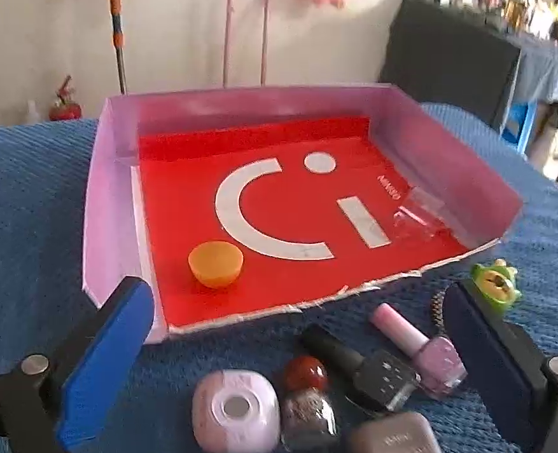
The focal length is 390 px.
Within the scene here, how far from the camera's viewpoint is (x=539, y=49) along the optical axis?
3.606 feet

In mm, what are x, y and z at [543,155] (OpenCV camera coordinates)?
(1467, -348, 1796)

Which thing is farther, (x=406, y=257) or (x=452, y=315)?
(x=406, y=257)

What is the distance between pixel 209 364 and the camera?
230mm

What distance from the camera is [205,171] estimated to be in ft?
1.207

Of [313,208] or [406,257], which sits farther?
[313,208]

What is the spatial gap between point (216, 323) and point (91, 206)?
0.106 meters

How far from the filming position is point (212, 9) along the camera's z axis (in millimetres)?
1246

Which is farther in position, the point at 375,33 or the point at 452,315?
the point at 375,33

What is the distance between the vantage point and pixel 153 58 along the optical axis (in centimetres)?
129.9

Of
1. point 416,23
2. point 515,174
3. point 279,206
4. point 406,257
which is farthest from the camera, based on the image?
point 416,23

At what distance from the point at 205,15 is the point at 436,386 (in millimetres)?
1393

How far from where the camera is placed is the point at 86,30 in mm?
1135

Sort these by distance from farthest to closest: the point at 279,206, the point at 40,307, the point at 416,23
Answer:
the point at 416,23 → the point at 279,206 → the point at 40,307

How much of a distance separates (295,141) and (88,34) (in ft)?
3.832

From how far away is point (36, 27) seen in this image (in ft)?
3.456

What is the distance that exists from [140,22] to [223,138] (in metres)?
1.112

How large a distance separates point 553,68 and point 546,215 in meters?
1.147

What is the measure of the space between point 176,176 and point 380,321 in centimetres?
22.3

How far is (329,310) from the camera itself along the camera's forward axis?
0.825 ft

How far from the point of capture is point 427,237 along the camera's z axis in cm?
33.4

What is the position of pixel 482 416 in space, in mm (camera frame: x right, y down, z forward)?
(130, 130, 211)

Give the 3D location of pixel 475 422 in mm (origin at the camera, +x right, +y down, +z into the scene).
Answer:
(123, 132, 208)
